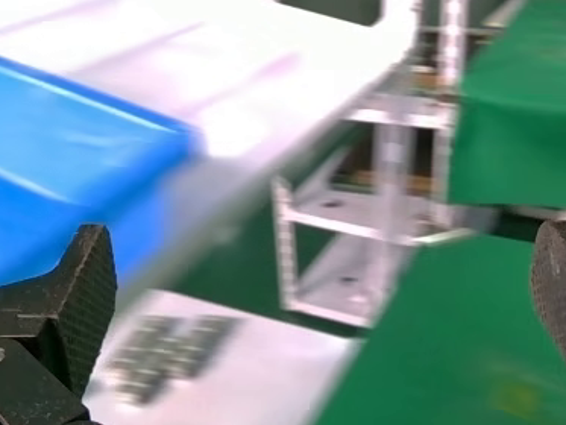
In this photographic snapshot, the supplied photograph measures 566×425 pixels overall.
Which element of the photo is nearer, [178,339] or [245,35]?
[245,35]

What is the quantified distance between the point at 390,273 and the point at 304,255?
1.557 meters

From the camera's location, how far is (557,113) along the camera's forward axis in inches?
53.28

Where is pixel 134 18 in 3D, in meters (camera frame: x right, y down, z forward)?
(-0.157, -0.204, 0.688)

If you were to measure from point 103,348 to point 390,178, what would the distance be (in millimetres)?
464

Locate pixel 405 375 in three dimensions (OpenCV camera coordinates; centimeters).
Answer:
(12.1, 16.0, 65.4)

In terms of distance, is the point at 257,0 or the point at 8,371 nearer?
the point at 8,371

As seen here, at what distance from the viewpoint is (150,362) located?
0.872m

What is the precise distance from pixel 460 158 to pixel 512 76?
22.8 centimetres

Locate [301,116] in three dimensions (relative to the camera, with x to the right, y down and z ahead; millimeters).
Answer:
(14, -75, 510)

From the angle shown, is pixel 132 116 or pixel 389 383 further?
pixel 389 383

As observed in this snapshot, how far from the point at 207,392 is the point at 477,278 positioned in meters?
0.362

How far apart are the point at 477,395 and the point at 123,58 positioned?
0.458 m

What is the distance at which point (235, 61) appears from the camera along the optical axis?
62.0cm

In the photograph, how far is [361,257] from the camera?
2.333 m

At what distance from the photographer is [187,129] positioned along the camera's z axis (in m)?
0.325

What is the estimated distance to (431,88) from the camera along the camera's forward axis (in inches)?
67.92

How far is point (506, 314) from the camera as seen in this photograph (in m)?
0.735

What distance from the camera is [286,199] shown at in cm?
203.1

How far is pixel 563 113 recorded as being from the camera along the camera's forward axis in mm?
1350

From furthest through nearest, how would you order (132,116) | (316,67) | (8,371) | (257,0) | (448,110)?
(448,110) → (257,0) → (316,67) → (132,116) → (8,371)

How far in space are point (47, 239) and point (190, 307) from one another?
763mm

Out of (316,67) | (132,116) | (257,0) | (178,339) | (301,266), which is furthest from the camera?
(301,266)
